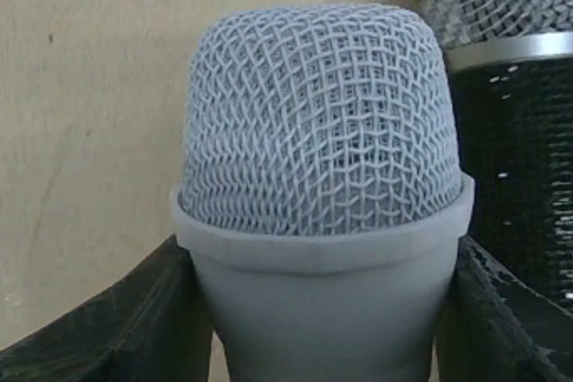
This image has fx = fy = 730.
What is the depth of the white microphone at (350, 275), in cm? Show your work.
Actual size ≈ 4.0 cm
Edges: (198, 275), (451, 275)
Size in the image = 451 - 198 = 253 px
Distance from the camera = focal length · actual size / size in the image = 730 · 4.0 / 253 = 11.5 cm
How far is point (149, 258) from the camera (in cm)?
12.3
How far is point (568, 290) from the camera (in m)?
0.170
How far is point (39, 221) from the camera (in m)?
0.171
